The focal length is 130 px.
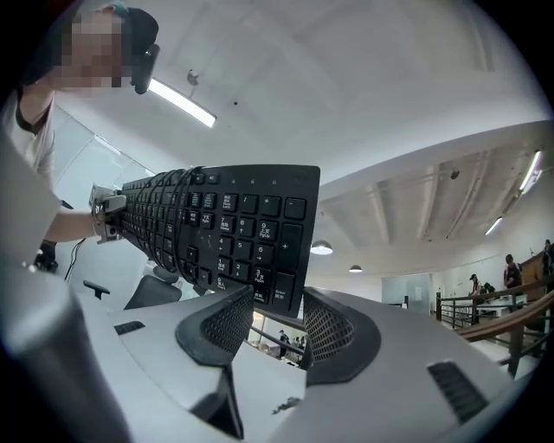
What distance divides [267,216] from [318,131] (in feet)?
6.743

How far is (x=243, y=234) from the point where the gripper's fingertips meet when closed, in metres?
0.051

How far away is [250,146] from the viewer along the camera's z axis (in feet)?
6.968

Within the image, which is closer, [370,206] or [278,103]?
[278,103]

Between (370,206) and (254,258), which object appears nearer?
(254,258)

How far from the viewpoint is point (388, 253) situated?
13.620 feet

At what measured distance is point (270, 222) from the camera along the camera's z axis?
0.346ft

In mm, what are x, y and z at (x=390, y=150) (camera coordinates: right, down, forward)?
(852, -577, 773)

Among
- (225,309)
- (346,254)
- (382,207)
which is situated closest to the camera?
(225,309)

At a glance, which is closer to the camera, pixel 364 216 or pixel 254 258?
pixel 254 258

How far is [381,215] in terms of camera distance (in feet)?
10.481

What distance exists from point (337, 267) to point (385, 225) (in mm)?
2701

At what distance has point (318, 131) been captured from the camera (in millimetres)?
1609

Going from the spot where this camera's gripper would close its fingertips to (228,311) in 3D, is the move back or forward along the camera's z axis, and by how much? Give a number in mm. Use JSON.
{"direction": "back", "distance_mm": 32}

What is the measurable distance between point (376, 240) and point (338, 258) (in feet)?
5.757

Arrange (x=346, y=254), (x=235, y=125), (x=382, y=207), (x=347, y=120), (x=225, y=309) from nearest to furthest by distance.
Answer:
(x=225, y=309) → (x=347, y=120) → (x=235, y=125) → (x=382, y=207) → (x=346, y=254)

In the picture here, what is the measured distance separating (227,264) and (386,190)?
11.469 ft

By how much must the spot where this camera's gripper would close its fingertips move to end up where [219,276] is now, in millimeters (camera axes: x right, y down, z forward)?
(-53, -2, 4)

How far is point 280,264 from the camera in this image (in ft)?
0.341

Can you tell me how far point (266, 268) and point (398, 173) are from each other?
125.7 centimetres

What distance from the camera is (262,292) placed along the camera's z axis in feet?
0.347

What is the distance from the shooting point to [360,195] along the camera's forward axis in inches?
109.65

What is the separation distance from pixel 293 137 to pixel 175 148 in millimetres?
2042

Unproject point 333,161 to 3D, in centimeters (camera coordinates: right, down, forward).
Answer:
(50.9, -61.9, 119.0)

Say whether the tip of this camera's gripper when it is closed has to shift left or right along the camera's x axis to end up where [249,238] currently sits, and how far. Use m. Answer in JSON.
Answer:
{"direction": "left", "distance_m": 0.021}

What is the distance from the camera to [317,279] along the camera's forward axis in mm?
5530

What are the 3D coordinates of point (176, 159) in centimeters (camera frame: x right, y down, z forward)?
(-187.4, -111.2, 177.3)
